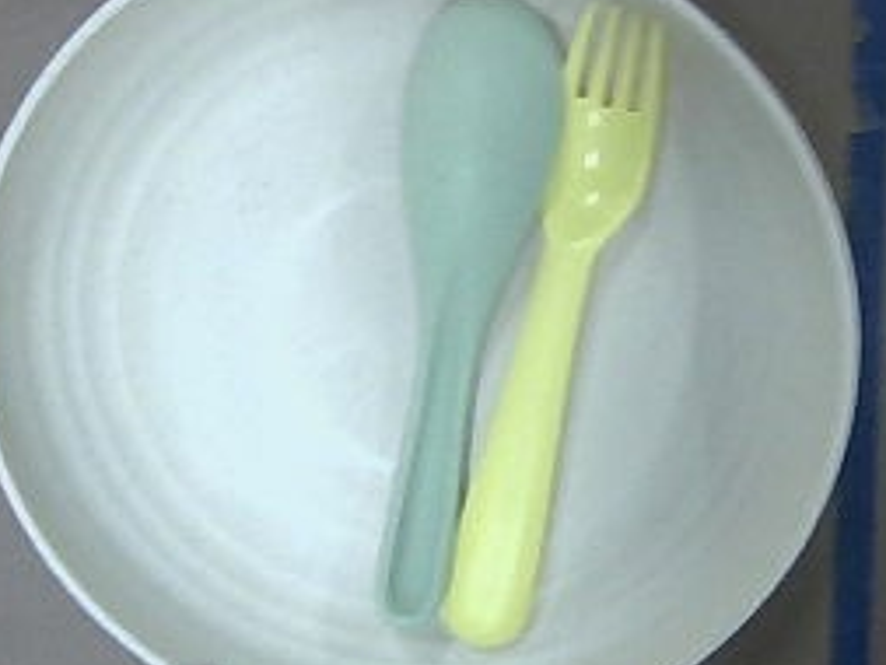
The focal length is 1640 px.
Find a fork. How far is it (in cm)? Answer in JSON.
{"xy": [614, 68], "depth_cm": 37.0}
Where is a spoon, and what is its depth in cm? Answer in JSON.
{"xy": [481, 113], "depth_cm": 37.7}
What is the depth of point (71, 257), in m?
0.39
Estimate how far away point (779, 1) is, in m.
0.39
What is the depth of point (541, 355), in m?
0.39
